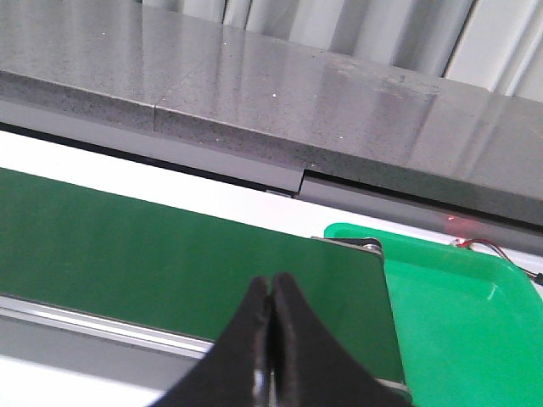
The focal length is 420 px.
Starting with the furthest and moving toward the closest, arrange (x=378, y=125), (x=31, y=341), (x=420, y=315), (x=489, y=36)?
(x=489, y=36)
(x=378, y=125)
(x=420, y=315)
(x=31, y=341)

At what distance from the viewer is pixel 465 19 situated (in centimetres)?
104.1

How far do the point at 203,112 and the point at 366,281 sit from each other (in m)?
0.333

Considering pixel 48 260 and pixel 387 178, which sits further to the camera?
pixel 387 178

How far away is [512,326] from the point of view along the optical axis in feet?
1.599

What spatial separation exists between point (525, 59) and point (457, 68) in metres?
0.155

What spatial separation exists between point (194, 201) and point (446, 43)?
840 mm

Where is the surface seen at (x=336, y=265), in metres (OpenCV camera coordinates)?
(0.066, 0.070, 0.406)

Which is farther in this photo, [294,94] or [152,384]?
[294,94]

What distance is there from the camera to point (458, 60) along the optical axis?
3.545ft

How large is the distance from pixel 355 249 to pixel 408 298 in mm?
117

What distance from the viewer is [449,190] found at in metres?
0.583

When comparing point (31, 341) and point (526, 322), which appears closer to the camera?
point (31, 341)

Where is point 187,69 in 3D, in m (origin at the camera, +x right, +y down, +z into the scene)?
(-0.141, -0.216, 0.731)

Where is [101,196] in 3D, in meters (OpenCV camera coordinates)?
(-0.169, 0.003, 0.423)

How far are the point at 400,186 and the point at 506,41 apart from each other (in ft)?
2.307

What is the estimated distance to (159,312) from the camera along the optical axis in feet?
1.046

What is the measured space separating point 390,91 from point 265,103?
0.355 m

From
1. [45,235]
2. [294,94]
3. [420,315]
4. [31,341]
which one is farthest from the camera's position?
[294,94]

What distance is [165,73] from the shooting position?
0.691 meters

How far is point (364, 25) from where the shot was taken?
1076 millimetres

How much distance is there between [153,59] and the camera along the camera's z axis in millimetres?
735

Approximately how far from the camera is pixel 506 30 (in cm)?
102.7
